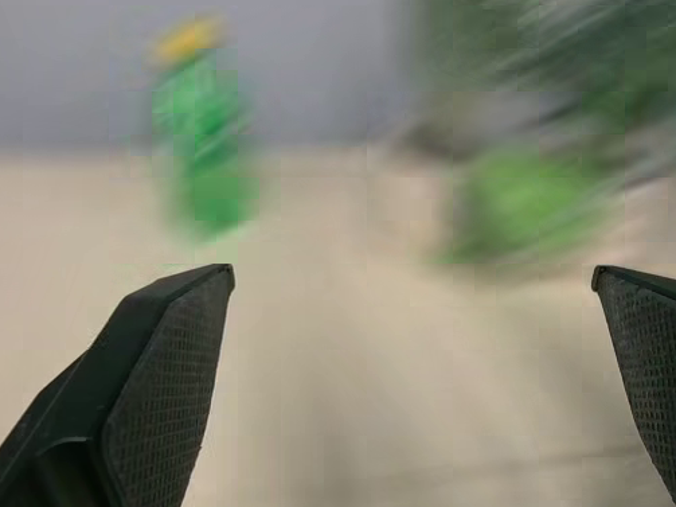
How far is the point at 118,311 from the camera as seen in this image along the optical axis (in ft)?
0.246

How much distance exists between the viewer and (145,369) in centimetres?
6.7

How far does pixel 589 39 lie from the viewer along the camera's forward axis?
269 mm

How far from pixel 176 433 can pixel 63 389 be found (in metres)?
0.018

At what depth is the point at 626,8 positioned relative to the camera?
251 millimetres

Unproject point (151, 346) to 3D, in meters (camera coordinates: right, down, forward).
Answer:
(-0.024, 0.012, 0.069)

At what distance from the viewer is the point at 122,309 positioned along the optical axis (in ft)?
0.247

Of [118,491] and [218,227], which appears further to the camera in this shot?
[218,227]

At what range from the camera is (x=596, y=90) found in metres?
0.285

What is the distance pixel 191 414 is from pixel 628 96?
293 millimetres

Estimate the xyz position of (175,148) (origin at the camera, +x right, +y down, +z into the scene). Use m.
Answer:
(-0.119, -0.077, 0.396)

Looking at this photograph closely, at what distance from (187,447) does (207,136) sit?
342mm

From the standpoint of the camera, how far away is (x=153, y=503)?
70mm

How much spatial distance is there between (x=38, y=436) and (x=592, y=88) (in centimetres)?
30.6

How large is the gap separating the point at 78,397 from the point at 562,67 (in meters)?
0.296

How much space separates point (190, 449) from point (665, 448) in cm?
7.2

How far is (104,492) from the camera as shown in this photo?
6.1 centimetres

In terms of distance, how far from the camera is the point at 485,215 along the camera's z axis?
1.077ft

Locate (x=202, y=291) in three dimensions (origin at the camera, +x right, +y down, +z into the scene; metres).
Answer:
(-0.022, 0.006, 0.089)
